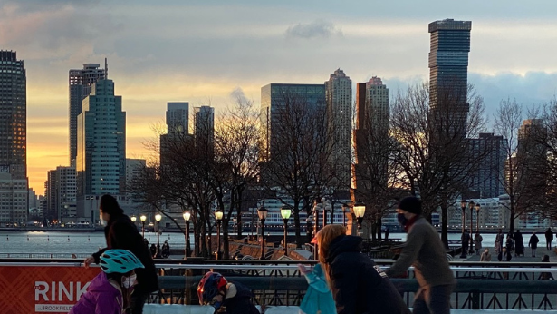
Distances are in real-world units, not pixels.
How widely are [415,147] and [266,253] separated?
9124 mm

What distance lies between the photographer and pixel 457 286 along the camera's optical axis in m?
14.3

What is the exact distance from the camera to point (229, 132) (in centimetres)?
5658

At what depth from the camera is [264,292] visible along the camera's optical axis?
1443 cm

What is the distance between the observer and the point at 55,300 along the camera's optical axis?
14012mm

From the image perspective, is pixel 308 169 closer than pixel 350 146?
Yes

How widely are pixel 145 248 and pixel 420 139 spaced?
127ft

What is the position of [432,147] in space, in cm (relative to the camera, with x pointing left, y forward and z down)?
(-706, 4664, -42)

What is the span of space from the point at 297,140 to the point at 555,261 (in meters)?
14.3

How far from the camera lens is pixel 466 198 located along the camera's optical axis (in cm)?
5320

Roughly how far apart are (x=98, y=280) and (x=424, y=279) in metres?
3.72

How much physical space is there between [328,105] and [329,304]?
47627mm

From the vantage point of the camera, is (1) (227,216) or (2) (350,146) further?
(2) (350,146)

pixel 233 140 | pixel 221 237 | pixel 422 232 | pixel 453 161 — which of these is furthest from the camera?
pixel 221 237

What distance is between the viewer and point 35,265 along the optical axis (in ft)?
47.0

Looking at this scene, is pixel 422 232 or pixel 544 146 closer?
pixel 422 232

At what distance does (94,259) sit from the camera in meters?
8.68

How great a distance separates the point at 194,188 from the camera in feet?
184

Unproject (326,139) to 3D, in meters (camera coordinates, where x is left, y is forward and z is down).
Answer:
(-2.50, 52.70, -0.92)

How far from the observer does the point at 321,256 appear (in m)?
7.75

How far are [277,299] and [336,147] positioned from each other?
44729 mm

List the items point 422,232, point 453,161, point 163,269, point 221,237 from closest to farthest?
point 422,232 < point 163,269 < point 453,161 < point 221,237

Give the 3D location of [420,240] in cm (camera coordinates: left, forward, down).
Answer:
(-131, 932, 78)
